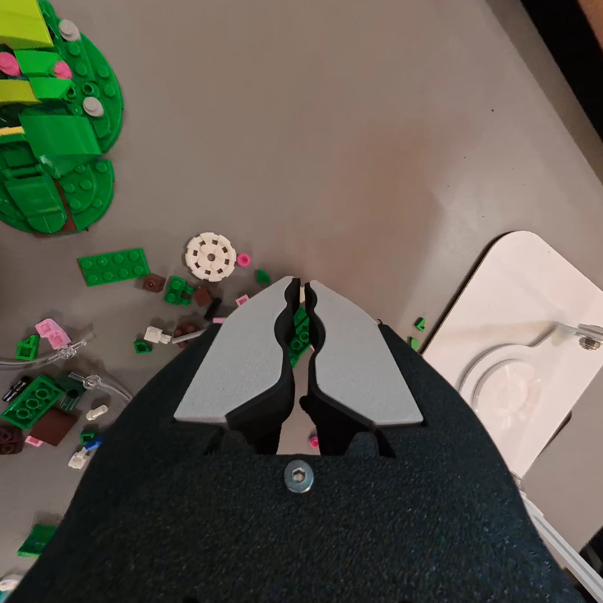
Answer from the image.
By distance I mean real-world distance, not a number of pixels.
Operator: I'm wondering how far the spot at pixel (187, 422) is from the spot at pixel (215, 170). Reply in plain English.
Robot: 13.4 centimeters
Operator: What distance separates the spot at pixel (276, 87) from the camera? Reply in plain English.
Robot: Close to 14.1 centimeters.
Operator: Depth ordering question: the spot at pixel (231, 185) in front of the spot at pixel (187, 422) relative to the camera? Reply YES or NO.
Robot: NO
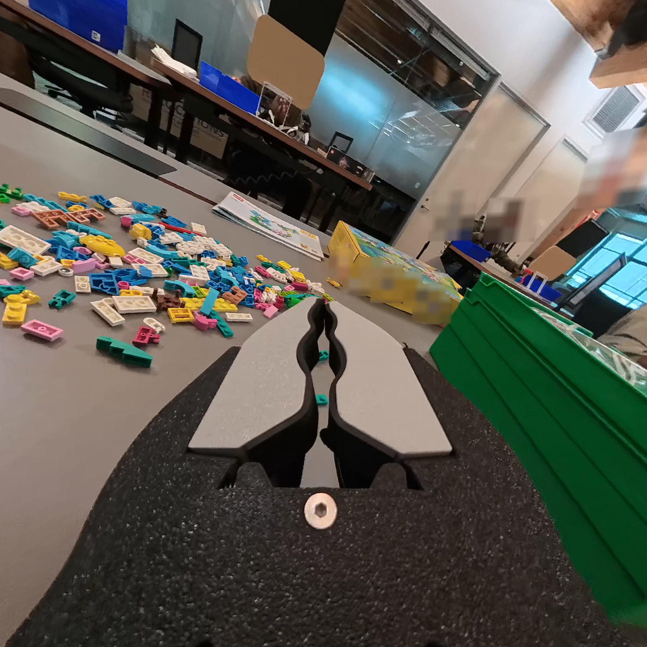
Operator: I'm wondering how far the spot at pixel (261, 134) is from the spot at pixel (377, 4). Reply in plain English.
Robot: 263.9 centimeters
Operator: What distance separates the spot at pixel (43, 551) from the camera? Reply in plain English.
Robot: Close to 9.8 centimeters.
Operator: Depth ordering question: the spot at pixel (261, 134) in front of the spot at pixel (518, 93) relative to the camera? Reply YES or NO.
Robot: YES
